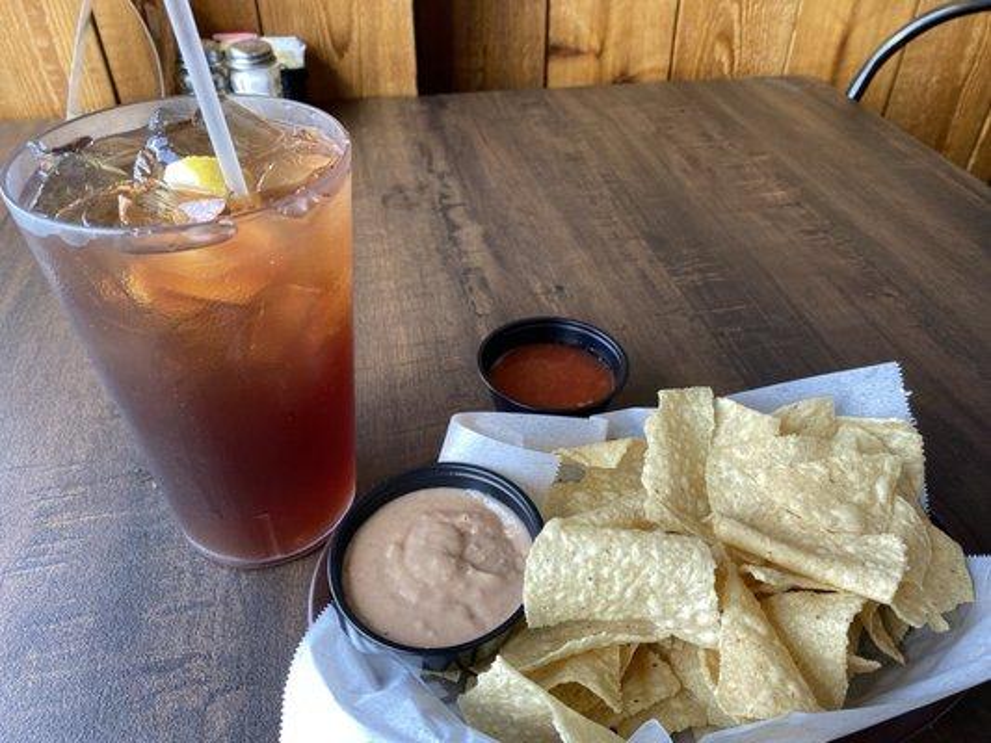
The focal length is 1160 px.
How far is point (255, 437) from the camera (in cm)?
39.6
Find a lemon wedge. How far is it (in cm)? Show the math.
Pixel: (196, 175)
Edges: (166, 168), (225, 184)
Span in pixels = √((225 - 166)² + (184 - 168)²) = 61 px
Actual span ≈ 2.0 cm
Distance from the camera = focal length · actual span / span in pixels = 1160 · 2.0 / 61 = 38.0 cm
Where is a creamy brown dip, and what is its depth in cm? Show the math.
Pixel: (437, 567)
Edges: (344, 591), (530, 541)
Span in pixels = √((530 - 344)² + (591 - 541)²) = 193 px
Actual span ≈ 6.5 cm
Distance from the camera = focal length · actual span / span in pixels = 1160 · 6.5 / 193 = 39.1 cm
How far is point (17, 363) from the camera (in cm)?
52.8
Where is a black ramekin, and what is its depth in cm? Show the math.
Pixel: (398, 491)
Edges: (406, 652), (450, 463)
Span in pixels = √((450 - 406)² + (652 - 463)²) = 194 px
Actual span ≈ 6.9 cm
Distance from the camera = focal length · actual span / span in pixels = 1160 · 6.9 / 194 = 41.3 cm
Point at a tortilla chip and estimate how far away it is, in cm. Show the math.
Pixel: (820, 554)
Edges: (713, 524), (902, 574)
Span in pixels = √((902 - 713)² + (574 - 524)²) = 196 px
Actual span ≈ 6.6 cm
Distance from the camera = focal length · actual span / span in pixels = 1160 · 6.6 / 196 = 39.1 cm
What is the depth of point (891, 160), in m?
0.726
